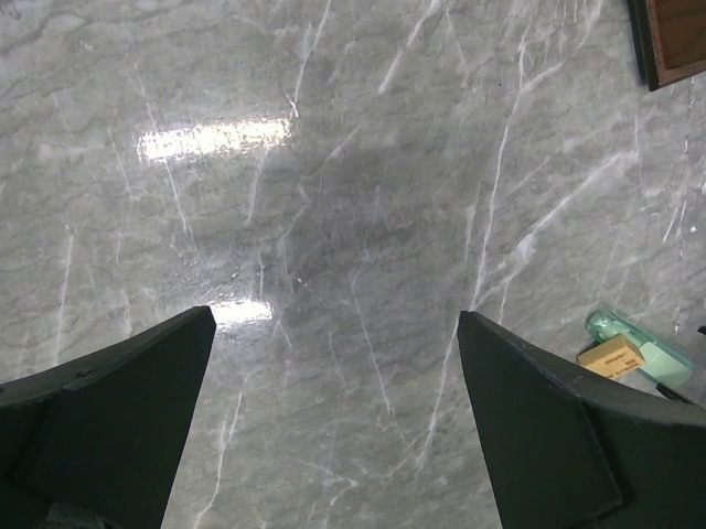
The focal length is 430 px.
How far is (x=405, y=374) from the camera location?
11.04 inches

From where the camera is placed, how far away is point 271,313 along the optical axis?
258mm

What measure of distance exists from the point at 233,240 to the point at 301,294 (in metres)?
0.051

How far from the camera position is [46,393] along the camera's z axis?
0.074 m

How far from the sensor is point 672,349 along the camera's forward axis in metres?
0.302

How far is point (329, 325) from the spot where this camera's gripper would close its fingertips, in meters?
0.118

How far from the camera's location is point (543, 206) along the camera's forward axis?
267 millimetres

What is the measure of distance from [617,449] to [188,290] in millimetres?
229

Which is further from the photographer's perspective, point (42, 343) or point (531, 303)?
point (531, 303)

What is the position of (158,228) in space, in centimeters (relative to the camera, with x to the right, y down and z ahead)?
(-10.7, -2.1, 23.8)

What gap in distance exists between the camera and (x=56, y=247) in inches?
9.14

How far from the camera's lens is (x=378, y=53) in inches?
9.18

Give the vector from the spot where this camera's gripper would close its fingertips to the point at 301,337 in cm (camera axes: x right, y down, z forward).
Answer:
(-2.5, 2.5, 11.5)

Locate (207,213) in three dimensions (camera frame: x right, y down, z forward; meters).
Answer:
(-0.080, -0.030, 0.240)

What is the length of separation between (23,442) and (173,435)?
57mm

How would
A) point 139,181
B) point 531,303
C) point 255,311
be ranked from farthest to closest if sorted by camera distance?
point 531,303 > point 255,311 > point 139,181

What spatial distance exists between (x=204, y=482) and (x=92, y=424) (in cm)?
23.0

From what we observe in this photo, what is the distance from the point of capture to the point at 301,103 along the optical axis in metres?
0.233

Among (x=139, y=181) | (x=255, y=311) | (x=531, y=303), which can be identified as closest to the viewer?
(x=139, y=181)

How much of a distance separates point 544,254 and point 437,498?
18.8cm

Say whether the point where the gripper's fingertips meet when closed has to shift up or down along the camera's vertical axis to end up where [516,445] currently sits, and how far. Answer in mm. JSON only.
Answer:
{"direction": "down", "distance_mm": 23}

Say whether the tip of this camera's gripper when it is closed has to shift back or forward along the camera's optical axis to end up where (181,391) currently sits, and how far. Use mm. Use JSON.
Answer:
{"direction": "back", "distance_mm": 26}

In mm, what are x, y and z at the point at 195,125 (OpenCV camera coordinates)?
(-83, -76, 228)

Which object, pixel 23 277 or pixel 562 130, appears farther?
pixel 562 130

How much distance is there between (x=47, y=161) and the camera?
0.222 metres

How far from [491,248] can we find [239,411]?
18.8 centimetres

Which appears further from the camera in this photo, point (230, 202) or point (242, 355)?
point (242, 355)
